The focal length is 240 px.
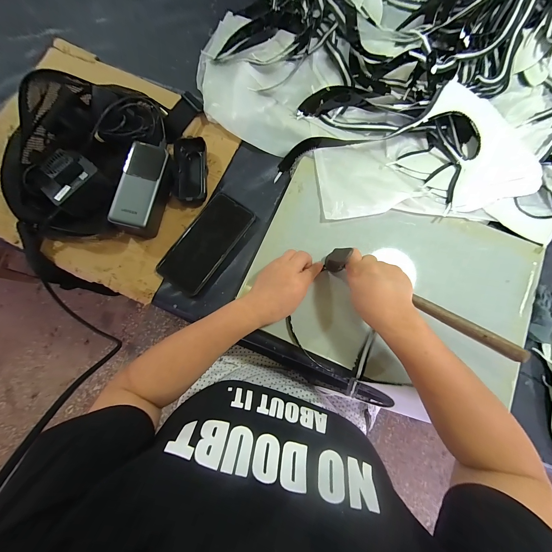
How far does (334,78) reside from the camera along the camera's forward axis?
0.43 meters

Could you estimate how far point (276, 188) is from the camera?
0.40 meters

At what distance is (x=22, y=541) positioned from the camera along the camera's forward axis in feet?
0.49

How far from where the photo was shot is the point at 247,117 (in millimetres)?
410

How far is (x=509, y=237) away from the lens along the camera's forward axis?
14.35 inches

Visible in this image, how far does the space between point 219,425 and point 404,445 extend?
115.5 cm

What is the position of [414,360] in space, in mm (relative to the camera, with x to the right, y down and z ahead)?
(140, 86, 241)

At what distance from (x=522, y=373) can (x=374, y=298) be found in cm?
28.4

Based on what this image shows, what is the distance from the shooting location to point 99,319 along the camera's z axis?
3.716ft

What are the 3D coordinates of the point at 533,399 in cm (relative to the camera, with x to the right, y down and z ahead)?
(36.8, 17.7, 34.0)

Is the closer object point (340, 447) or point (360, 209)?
point (340, 447)

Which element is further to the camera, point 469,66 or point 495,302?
point 469,66

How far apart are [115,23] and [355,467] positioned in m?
0.82

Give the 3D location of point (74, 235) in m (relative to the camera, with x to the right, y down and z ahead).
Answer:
(-0.322, -0.065, 0.380)

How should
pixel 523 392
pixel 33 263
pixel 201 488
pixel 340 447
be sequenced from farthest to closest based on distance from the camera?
pixel 33 263 → pixel 523 392 → pixel 340 447 → pixel 201 488

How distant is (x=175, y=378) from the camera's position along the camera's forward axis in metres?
0.27

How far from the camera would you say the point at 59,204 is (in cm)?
34.0

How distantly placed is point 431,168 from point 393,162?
61mm

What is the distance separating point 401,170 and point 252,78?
30.1 cm

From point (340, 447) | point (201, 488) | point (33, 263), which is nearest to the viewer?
point (201, 488)

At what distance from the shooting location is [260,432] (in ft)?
0.76

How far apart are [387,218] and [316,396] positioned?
317 millimetres

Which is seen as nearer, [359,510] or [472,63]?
[359,510]
